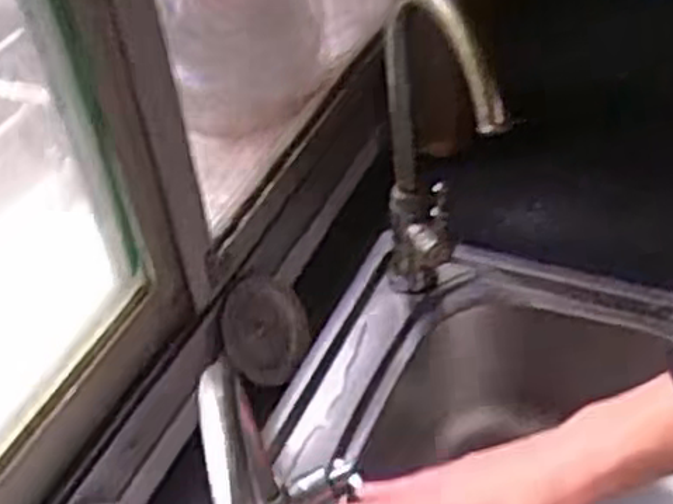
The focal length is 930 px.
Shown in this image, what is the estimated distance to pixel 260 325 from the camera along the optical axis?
742 mm

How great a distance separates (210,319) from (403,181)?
184mm

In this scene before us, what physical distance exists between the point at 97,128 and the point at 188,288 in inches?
5.97

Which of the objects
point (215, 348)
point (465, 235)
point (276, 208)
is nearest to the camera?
point (215, 348)

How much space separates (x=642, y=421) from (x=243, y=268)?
14.32 inches

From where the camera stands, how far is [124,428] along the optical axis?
2.155 ft

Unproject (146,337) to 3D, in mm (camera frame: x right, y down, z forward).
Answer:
(-137, 62, 675)

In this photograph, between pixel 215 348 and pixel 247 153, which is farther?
pixel 247 153

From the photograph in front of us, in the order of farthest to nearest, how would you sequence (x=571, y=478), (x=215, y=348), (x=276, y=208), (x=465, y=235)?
(x=465, y=235) > (x=276, y=208) > (x=215, y=348) > (x=571, y=478)

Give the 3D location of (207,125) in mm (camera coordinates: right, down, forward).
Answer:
(-121, -118, 868)

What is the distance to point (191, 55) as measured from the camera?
82.0cm

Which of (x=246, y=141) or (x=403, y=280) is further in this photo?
(x=246, y=141)

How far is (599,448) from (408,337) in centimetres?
32.6

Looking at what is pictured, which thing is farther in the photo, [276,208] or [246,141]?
[246,141]

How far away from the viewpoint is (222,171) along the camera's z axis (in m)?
0.885

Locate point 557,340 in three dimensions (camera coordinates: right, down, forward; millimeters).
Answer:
(222, 89, 947)

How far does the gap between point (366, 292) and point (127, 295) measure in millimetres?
228

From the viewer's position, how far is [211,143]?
2.869 feet

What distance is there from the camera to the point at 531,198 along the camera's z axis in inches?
34.93

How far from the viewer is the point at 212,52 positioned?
2.719ft

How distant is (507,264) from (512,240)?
0.291ft

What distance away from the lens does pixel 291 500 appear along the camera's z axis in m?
0.610

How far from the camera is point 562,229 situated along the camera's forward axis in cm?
89.3
